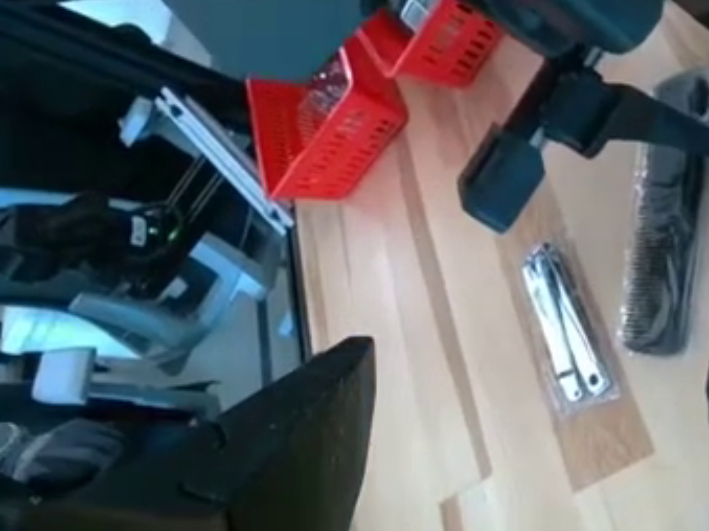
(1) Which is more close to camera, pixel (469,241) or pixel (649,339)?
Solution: Checking pixel (469,241) against pixel (649,339), the one with less depth is pixel (649,339).
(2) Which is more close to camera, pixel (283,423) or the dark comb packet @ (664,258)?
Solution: Checking pixel (283,423) against the dark comb packet @ (664,258), the one with less depth is pixel (283,423).
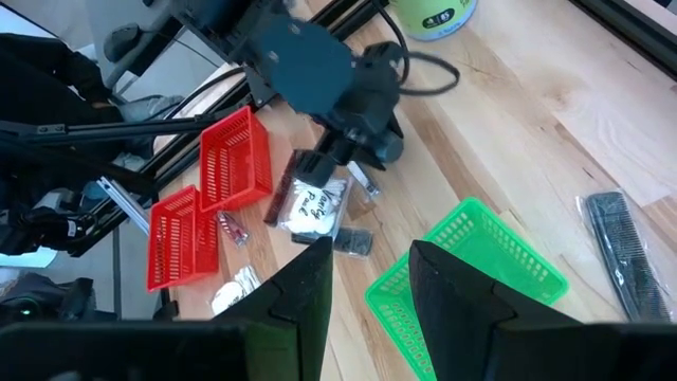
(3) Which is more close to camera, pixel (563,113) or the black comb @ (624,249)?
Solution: Checking pixel (563,113) against the black comb @ (624,249), the one with less depth is the black comb @ (624,249).
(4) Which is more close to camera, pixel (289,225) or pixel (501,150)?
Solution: Checking pixel (289,225) against pixel (501,150), the one with less depth is pixel (501,150).
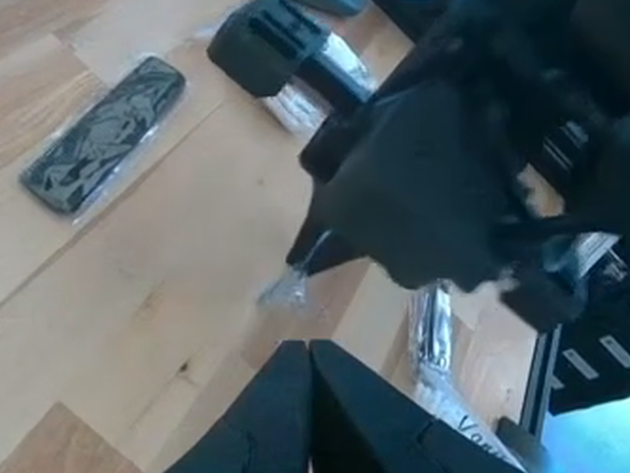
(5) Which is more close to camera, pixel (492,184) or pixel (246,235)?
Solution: Checking pixel (492,184) against pixel (246,235), the one with less depth is pixel (492,184).
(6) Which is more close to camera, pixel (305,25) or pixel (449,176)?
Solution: Checking pixel (305,25) against pixel (449,176), the one with less depth is pixel (449,176).
